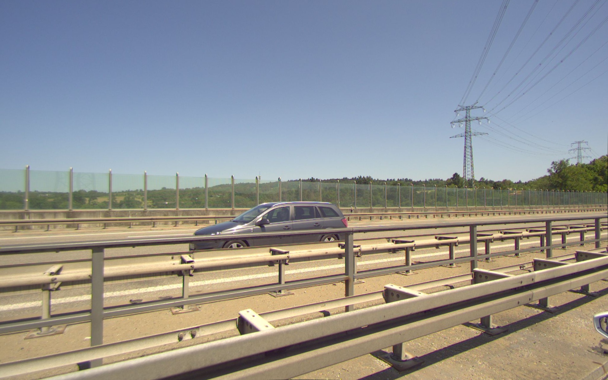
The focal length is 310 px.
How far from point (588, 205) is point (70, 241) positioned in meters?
75.8

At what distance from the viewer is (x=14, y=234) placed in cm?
1537

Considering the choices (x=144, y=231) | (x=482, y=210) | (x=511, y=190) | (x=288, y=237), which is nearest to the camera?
(x=288, y=237)

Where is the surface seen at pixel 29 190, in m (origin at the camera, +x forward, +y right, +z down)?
(17.80, -15.81, -0.09)

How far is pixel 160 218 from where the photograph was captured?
20.1 meters

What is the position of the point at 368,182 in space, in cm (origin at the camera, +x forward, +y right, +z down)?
(3134, 622, -96)

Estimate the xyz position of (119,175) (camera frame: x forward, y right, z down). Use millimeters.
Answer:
(20204, -12088, -1053)

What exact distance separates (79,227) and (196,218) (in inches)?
266

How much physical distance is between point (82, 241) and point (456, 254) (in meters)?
13.3

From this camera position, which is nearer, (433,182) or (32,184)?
(32,184)

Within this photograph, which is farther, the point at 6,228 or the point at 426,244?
the point at 6,228

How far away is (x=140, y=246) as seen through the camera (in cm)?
1076

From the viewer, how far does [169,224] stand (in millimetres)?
20589

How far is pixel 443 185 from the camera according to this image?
37.5 metres

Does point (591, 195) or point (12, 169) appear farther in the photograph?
point (591, 195)

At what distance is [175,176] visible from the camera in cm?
2195

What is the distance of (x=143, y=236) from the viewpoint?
1392 centimetres

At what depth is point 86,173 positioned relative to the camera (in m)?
19.2

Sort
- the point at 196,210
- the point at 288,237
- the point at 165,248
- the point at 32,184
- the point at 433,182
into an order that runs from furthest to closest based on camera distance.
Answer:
the point at 433,182 > the point at 196,210 > the point at 32,184 > the point at 165,248 > the point at 288,237

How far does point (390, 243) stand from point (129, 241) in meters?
10.4

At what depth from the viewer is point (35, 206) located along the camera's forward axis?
59.0 feet

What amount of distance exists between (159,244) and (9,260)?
3.93 m

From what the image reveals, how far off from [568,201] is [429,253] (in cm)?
6392
